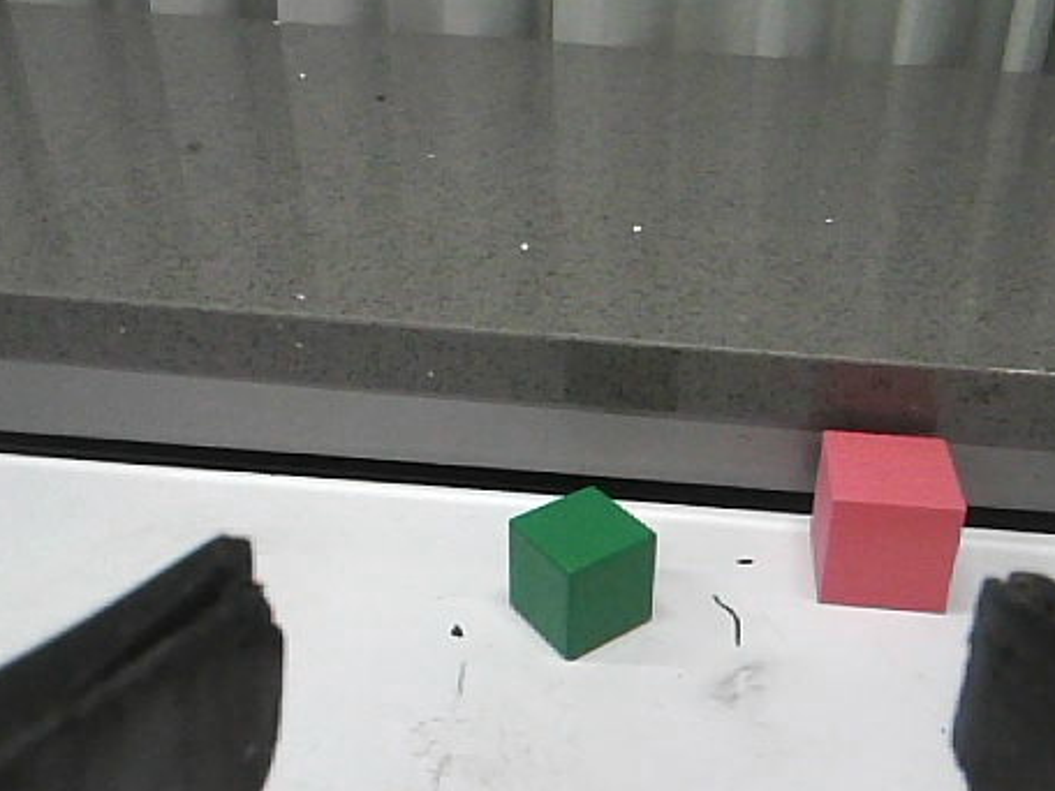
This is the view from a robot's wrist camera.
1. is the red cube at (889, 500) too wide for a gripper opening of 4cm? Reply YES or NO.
YES
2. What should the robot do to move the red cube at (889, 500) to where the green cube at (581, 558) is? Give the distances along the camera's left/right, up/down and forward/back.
left by 13.6cm, down by 2.2cm, back by 2.8cm
